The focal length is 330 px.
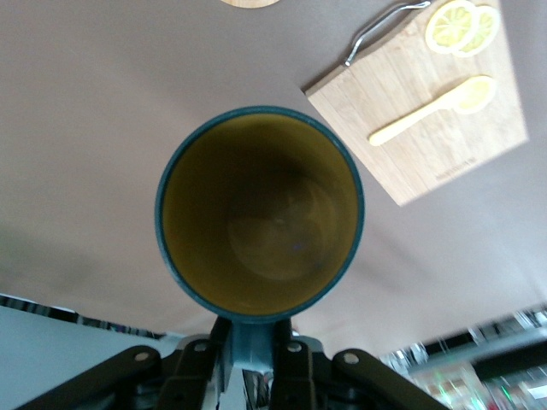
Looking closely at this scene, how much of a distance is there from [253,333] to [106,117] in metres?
0.417

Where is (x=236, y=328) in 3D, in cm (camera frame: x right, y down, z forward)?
(-1.7, 5.1, 14.0)

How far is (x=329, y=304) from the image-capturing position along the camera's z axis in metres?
1.009

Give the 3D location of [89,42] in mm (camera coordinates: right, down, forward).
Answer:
(-212, -189, 372)

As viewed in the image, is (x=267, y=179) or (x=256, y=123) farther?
(x=267, y=179)

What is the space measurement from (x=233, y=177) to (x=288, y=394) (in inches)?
4.50

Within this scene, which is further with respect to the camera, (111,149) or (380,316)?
(380,316)

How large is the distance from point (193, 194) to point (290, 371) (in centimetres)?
8.5

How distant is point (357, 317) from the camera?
3.682 ft

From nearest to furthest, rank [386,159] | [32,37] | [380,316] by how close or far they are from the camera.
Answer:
[32,37] → [386,159] → [380,316]

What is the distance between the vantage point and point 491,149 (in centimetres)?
57.0

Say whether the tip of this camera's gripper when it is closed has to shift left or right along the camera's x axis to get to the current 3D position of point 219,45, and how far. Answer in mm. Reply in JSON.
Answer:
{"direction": "left", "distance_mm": 58}

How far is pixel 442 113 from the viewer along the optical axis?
493mm

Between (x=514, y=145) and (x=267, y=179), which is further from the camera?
(x=514, y=145)

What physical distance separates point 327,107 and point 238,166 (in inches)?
12.91

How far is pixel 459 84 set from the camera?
45.8cm

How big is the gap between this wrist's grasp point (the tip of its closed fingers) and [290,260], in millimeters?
43

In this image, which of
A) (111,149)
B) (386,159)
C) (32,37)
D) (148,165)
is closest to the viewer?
(32,37)

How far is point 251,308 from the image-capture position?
0.128 metres

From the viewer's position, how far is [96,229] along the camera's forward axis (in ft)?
2.007

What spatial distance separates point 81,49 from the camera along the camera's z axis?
0.376 m

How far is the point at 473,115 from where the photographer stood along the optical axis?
1.654 ft

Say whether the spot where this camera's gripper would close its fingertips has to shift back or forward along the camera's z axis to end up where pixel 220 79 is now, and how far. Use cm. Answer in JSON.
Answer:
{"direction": "forward", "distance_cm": 26.2}

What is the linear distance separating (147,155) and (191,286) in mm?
424

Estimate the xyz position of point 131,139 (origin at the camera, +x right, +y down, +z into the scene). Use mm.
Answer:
(-209, -100, 477)

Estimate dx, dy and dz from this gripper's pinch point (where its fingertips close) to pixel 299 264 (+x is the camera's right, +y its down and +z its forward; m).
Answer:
(0.023, -0.032, 0.016)

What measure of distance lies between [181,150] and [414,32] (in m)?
0.389
